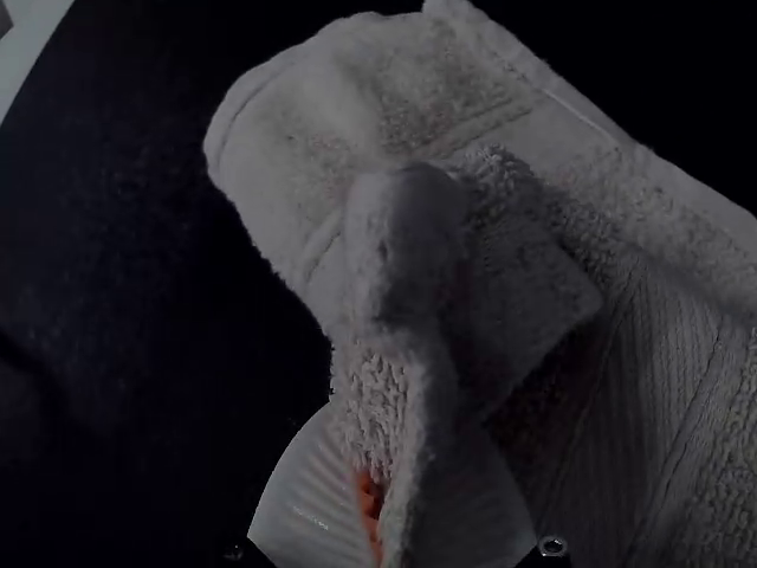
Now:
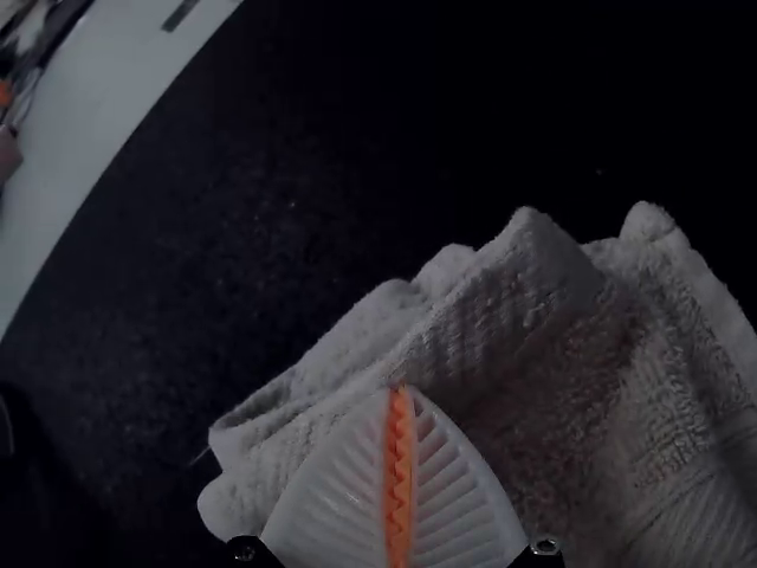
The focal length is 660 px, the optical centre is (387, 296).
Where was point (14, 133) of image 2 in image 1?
out of view
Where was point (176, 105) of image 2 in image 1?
[76, 25]
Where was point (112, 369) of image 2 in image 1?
[49, 236]
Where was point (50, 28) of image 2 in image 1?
out of view
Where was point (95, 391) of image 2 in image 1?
[35, 260]
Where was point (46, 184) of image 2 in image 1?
out of view
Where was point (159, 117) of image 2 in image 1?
[61, 39]
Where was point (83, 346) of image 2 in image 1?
[19, 232]
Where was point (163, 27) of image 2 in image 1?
out of view
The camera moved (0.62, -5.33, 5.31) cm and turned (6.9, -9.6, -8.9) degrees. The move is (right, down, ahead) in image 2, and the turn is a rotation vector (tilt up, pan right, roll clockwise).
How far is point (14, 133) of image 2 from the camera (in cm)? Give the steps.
Match in image 1: out of view, so can't triangulate
Estimated depth: about 79.3 cm
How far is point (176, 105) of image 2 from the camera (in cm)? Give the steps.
Match in image 1: (76, 25)
Lens distortion: too large to triangulate
Estimated depth: about 38.0 cm
